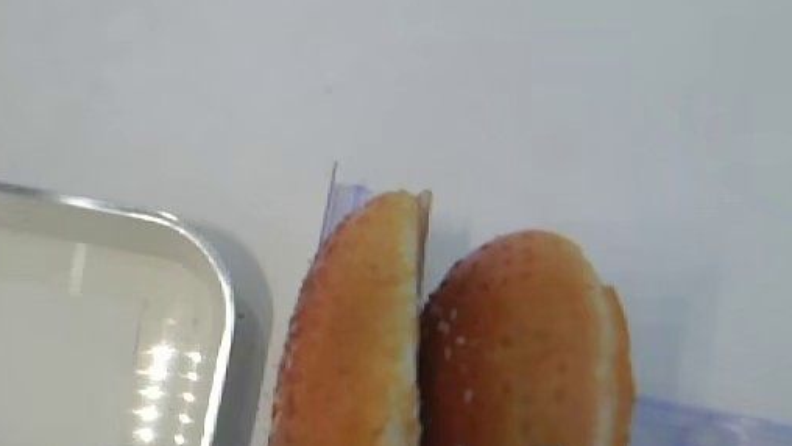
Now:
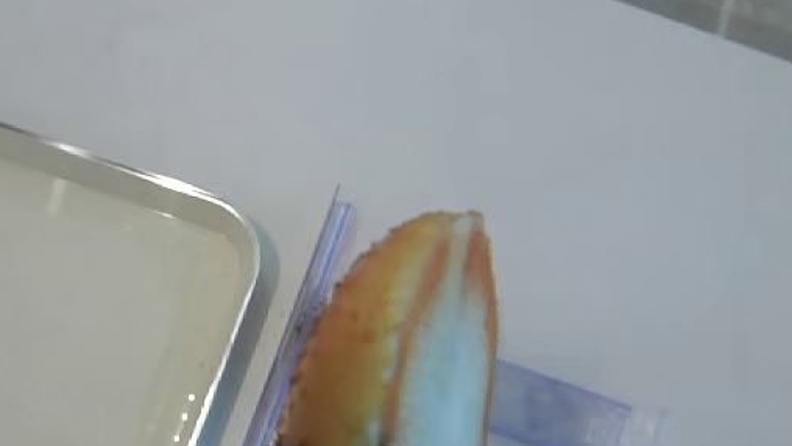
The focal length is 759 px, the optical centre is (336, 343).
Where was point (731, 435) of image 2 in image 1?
out of view
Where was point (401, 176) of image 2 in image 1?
[435, 133]
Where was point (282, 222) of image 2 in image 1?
[267, 230]
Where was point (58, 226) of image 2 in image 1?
out of view
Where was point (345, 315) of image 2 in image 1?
moved
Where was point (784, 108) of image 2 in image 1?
out of view
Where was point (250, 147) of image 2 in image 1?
[203, 124]
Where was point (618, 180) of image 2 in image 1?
[777, 84]
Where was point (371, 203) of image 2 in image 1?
[395, 181]
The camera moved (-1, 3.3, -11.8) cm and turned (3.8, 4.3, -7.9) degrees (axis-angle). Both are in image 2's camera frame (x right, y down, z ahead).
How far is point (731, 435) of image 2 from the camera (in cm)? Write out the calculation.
Match in image 1: out of view, so can't triangulate
Depth by eye ≈ 35.2 cm
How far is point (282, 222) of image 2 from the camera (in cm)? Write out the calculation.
Match in image 1: (267, 230)
Lens distortion: small
Without the rotation = (267, 230) rotated by (-3.8, -4.3, 7.9) degrees = (223, 268)
Parallax in x = 223 - 282 = -59 px
Pixels from centre = 223 - 336 = -113 px
Depth = (focal length * move right - pixels from centre * move ahead) / parallax = (759 * (-1) - (-113) * (-11.8)) / (-59) = (-759 - 1333.4) / (-59) = -2092.4 / (-59) = 35.5 cm
